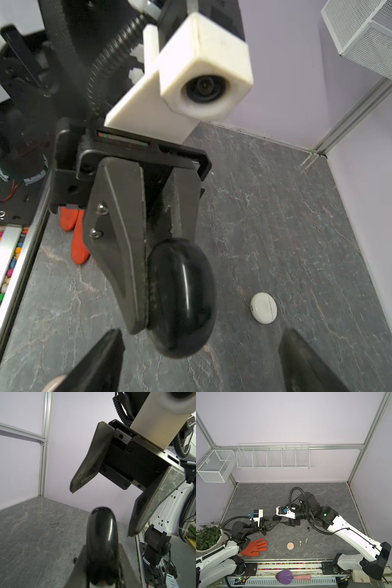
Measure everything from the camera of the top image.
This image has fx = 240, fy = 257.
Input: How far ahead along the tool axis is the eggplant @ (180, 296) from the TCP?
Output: Roughly 0.011m.
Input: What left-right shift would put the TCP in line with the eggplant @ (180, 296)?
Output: Approximately 0.007m to the left.
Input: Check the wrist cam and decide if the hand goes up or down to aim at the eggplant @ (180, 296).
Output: I'd say up.
